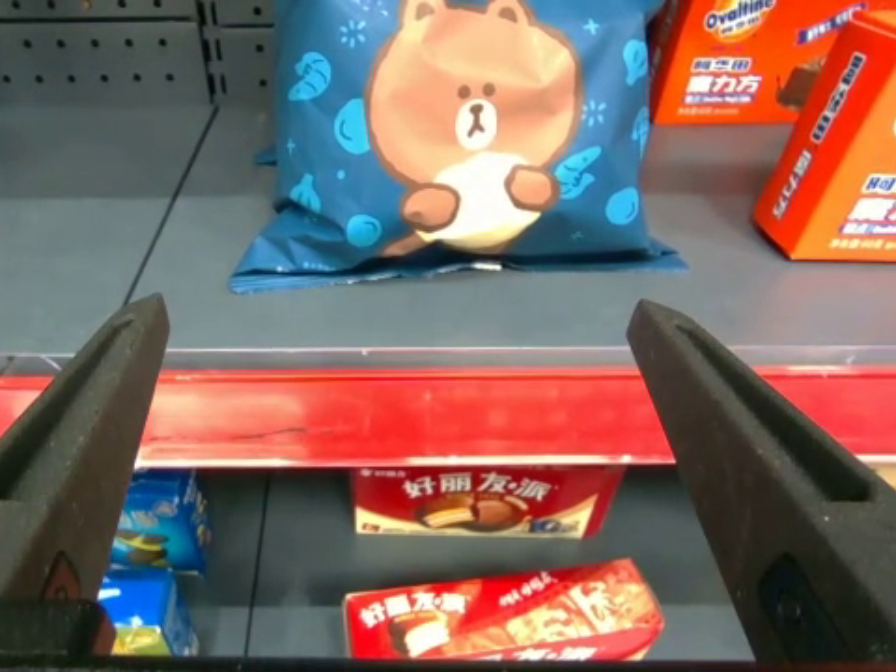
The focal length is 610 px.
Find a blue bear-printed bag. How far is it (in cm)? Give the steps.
Position in the image: (463, 105)
Opposite edges: (276, 145), (649, 124)
Apparent size = √((649 - 276)² + (145 - 124)²) = 374 px
True size ≈ 15.5 cm
Distance from the camera = focal length · true size / apparent size = 610 · 15.5 / 374 = 25.3 cm
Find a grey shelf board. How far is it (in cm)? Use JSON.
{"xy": [322, 562], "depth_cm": 54.8}
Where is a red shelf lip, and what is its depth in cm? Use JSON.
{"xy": [562, 413], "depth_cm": 24.0}
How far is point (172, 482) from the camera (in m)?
0.493
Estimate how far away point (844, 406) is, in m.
0.235
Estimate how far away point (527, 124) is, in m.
0.237
